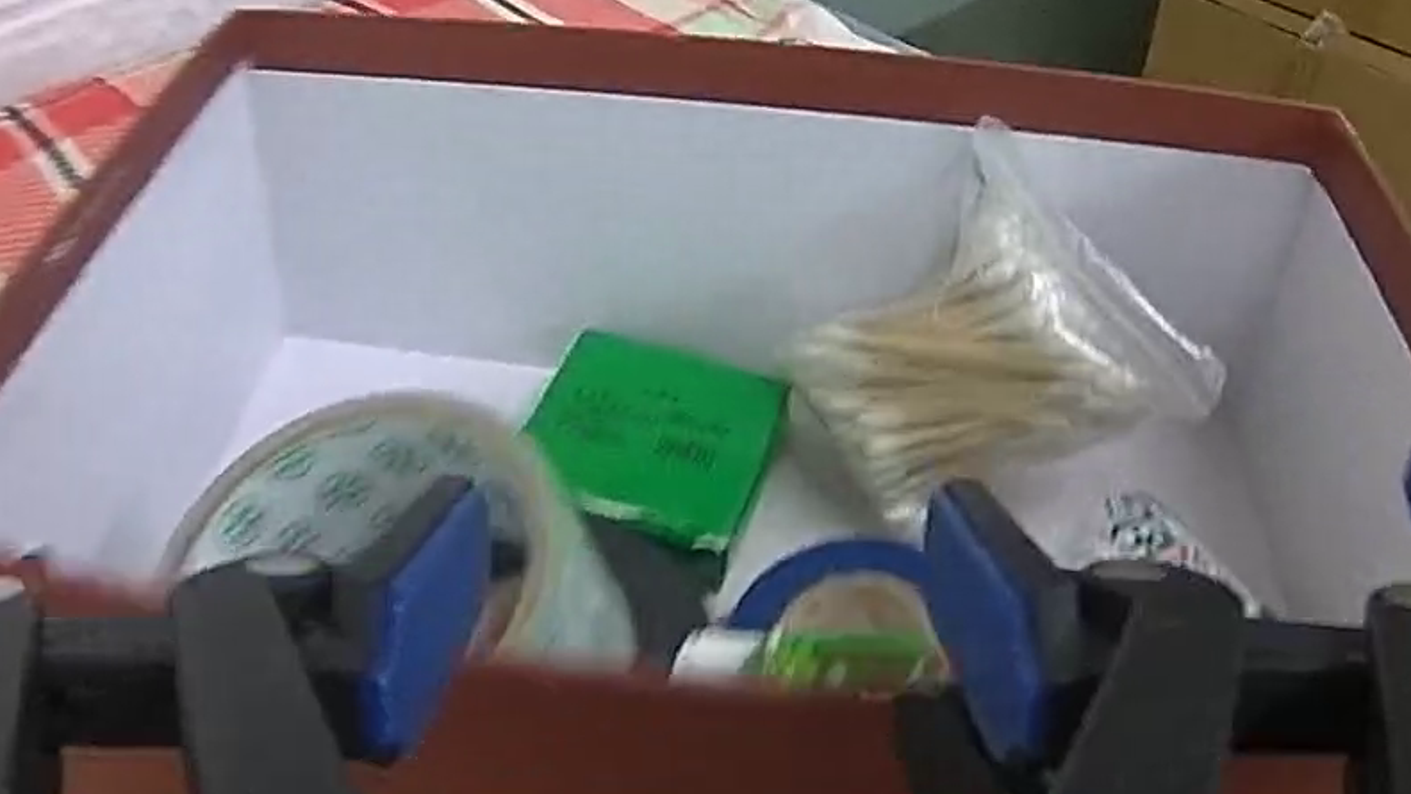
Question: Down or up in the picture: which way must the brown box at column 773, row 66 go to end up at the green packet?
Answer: down

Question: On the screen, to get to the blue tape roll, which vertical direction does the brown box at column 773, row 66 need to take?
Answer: down

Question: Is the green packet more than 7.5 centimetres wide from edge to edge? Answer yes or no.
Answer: no

